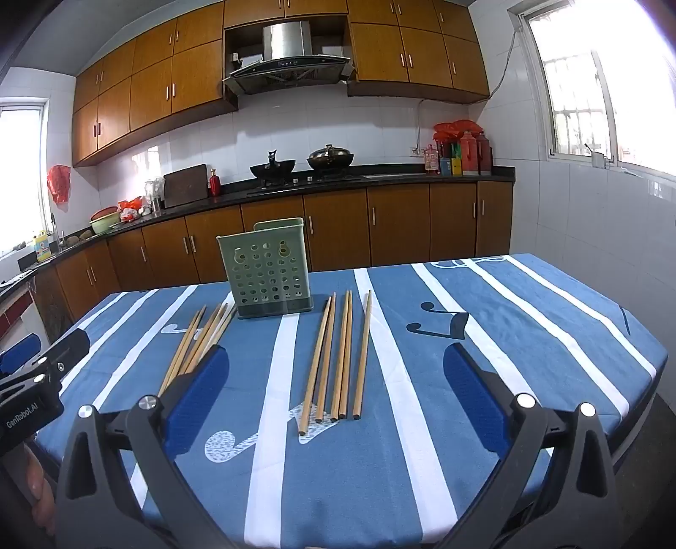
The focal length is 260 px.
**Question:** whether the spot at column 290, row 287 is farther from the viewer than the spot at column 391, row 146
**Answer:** No

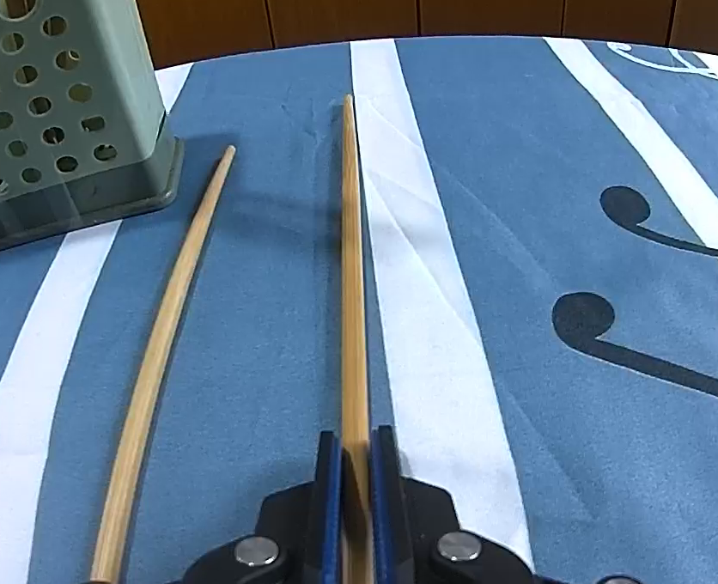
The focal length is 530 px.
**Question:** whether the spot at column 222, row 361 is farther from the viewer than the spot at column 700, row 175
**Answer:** No

